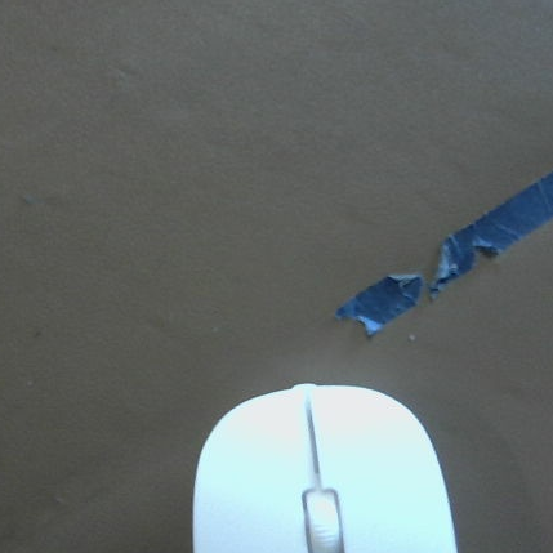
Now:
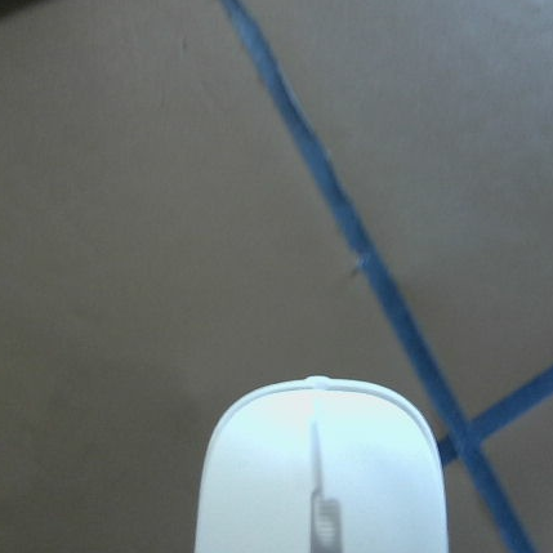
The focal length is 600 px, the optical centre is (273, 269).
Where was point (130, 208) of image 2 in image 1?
out of view
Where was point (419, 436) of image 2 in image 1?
moved
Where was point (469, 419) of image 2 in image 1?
out of view
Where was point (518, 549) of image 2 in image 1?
out of view
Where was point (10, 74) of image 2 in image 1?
out of view
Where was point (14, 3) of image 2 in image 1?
out of view
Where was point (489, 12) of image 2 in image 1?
out of view
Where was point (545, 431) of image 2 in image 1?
out of view
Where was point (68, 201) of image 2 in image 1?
out of view
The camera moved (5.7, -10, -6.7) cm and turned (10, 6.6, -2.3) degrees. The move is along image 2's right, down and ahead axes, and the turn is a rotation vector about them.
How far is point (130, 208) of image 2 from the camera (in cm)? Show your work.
Match in image 1: out of view, so can't triangulate
Depth ≈ 23.1 cm
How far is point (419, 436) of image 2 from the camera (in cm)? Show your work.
Match in image 1: it moved, so can't triangulate
Depth ≈ 14.2 cm
